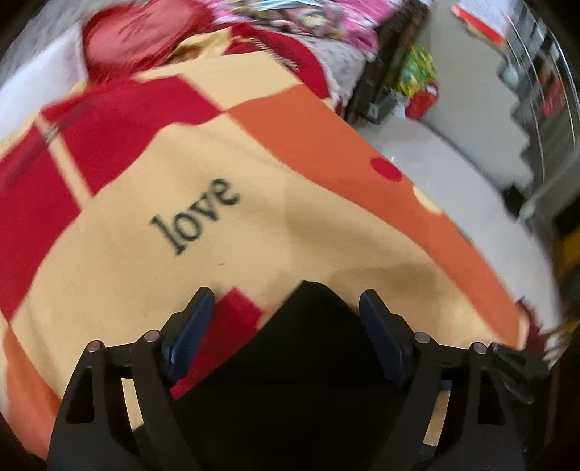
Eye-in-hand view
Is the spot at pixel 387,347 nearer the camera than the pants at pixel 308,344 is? yes
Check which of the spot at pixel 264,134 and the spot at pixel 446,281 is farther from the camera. the spot at pixel 264,134
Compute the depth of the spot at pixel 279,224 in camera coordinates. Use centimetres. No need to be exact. 13cm
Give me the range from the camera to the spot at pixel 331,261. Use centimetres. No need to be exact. 13cm
